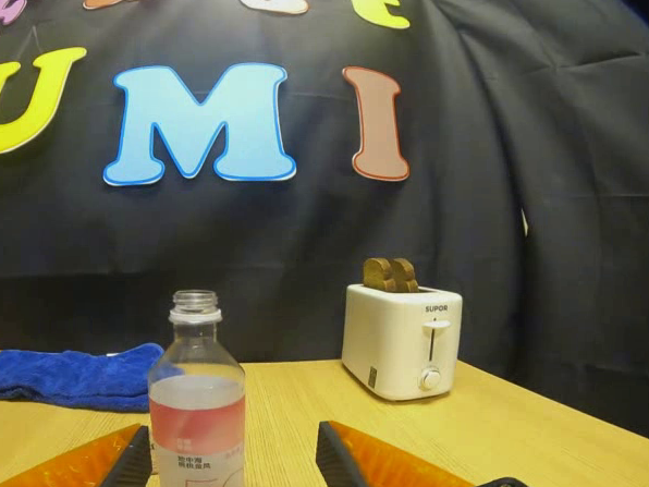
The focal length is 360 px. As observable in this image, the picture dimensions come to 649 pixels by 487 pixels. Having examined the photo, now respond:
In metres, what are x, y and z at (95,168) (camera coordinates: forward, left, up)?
(0.547, 0.422, 0.179)

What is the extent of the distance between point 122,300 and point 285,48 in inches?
28.25

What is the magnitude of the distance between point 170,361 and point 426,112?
810 millimetres

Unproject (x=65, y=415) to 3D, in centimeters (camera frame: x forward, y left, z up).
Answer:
(28.2, 29.9, -23.4)

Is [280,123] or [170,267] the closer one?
[170,267]

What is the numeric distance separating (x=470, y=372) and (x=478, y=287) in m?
0.221

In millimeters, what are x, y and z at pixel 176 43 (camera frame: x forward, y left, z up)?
(628, 290, 539)

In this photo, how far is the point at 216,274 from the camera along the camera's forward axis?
1.964 feet

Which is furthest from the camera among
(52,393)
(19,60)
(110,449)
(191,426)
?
(19,60)

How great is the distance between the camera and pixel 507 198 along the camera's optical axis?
2.351 feet

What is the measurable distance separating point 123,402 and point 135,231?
0.357 meters

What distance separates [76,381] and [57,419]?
0.085 m

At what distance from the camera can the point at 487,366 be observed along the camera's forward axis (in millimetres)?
671

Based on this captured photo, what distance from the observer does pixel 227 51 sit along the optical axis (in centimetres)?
65.7

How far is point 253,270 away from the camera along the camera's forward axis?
2.029ft

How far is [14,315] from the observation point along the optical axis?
471 millimetres

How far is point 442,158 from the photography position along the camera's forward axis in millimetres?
740

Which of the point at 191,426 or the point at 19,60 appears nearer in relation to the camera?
the point at 191,426

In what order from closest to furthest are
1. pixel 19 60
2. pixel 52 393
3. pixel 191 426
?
pixel 191 426 < pixel 52 393 < pixel 19 60

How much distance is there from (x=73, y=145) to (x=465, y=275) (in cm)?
85.3

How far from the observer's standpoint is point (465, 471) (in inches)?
9.67

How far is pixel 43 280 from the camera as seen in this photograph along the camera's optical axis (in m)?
0.498

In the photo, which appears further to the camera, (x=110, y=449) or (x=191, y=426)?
(x=191, y=426)
